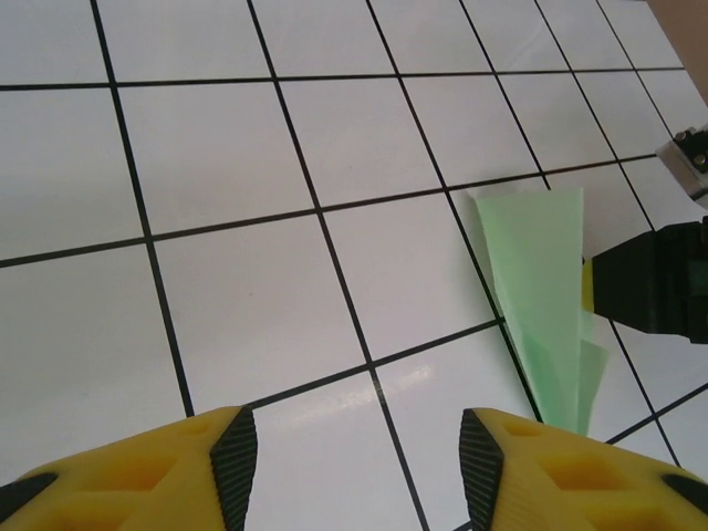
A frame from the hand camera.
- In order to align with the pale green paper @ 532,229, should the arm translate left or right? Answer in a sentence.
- From the hand's current position, the pale green paper @ 532,229 is to the right.
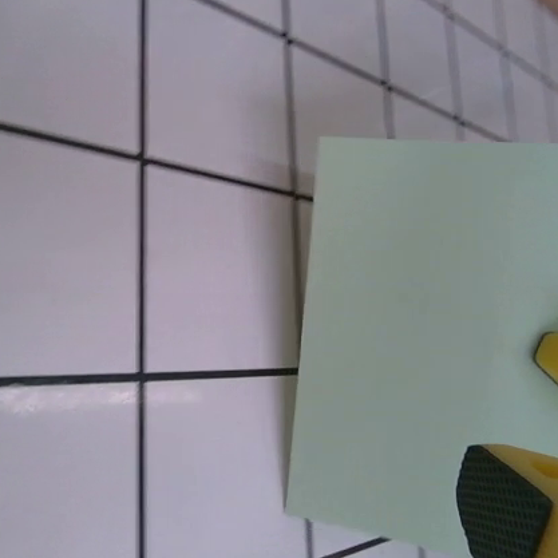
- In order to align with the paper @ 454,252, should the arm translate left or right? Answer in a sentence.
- From the hand's current position, the paper @ 454,252 is to the right.
